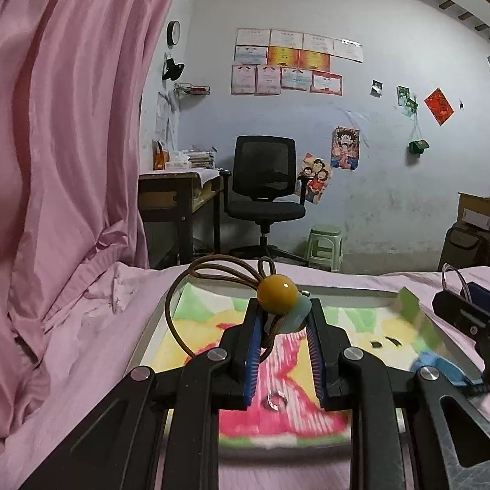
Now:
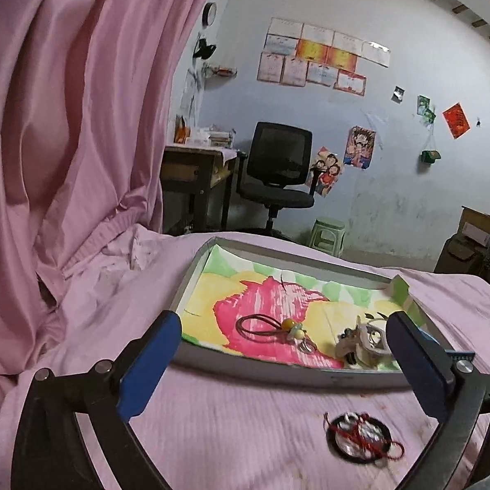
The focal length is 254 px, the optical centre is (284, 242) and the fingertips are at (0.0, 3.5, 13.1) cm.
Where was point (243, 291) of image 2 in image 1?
[220, 338]
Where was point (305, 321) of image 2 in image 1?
[296, 367]
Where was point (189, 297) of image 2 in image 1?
[155, 353]
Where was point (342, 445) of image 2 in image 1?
out of view
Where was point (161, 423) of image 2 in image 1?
out of view
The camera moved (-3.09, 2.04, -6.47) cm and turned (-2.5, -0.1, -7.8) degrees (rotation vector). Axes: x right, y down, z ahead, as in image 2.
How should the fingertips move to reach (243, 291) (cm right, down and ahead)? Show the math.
In image 1: (220, 338)
Lens distortion: too large to triangulate
Depth by eye ~ 34.2 cm
Right of the camera ~ -5.6 cm
Down from the camera ~ 6.8 cm
Offset = (right, down, depth) - fingertips = (-5.6, 6.8, 34.2) - (0.0, 3.5, 13.1) = (-5.6, 3.3, 21.1) cm
Between the fingers? no
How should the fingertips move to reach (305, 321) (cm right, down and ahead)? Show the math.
In image 1: (296, 367)
Lens distortion: too large to triangulate
Depth by eye ~ 31.8 cm
Right of the camera ~ 2.7 cm
Down from the camera ~ 10.3 cm
Offset = (right, down, depth) - fingertips = (2.7, 10.3, 31.8) - (0.0, 3.5, 13.1) = (2.7, 6.8, 18.7) cm
Between the fingers? no
